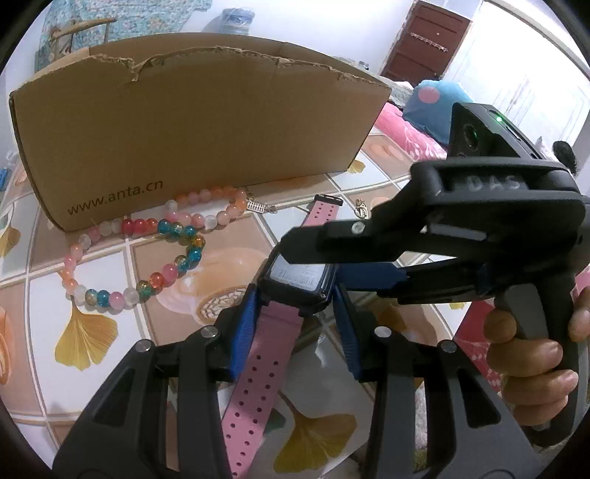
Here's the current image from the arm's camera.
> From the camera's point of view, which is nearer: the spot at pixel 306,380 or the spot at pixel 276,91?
The spot at pixel 306,380
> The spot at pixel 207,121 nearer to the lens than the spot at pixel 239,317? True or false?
False
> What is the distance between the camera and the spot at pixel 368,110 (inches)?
Roughly 7.5in
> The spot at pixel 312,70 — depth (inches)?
Roughly 4.9in
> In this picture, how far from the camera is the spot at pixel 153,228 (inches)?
Roughly 5.1in
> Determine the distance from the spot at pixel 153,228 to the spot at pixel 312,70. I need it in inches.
Roughly 6.0in
